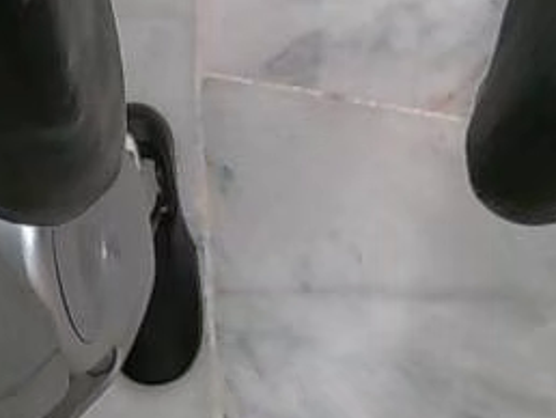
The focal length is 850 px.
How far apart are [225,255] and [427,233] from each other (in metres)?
0.15

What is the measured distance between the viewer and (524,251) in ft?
2.04

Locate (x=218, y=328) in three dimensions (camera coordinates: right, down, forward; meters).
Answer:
(-0.042, 0.084, 0.596)

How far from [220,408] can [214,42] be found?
26.1cm

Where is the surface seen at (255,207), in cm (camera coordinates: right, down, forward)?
(-1.7, -0.1, 60.6)

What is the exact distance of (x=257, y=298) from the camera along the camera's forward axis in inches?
23.63

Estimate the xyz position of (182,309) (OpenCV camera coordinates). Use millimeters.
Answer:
(-65, 68, 574)

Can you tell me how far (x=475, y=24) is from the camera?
24.97 inches

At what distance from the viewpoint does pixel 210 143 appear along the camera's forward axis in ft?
1.99

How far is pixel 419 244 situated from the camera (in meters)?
0.61

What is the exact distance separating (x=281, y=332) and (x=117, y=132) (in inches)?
20.29

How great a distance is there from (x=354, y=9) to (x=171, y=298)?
250mm

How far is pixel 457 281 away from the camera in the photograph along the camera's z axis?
2.017 ft

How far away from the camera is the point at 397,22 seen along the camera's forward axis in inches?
24.77

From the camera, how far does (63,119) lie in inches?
3.02

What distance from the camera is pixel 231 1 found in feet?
2.03

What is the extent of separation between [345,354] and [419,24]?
246 mm

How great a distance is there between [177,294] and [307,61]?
19.3cm
